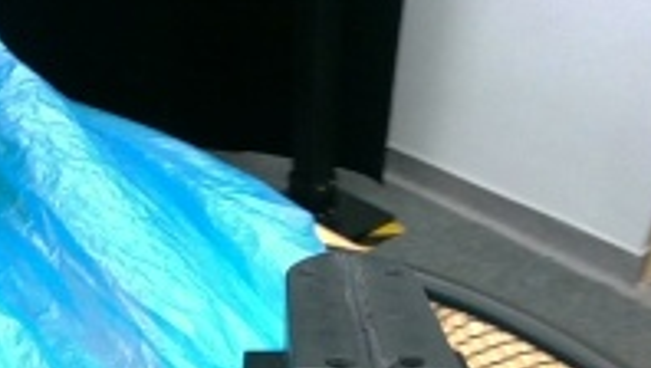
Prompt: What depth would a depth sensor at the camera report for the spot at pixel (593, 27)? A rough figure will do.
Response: 1.5 m

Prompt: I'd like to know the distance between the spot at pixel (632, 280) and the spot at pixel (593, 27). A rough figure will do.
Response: 0.6 m

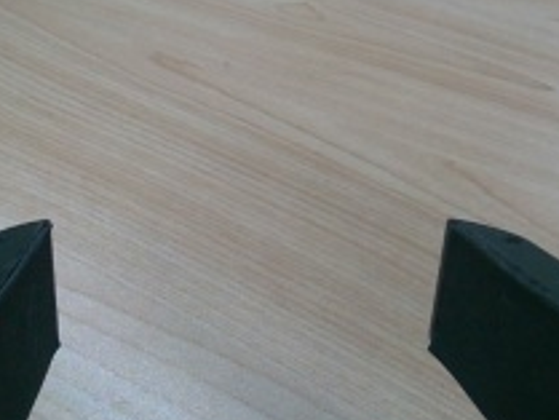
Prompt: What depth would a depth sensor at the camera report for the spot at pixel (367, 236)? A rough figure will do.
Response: 0.2 m

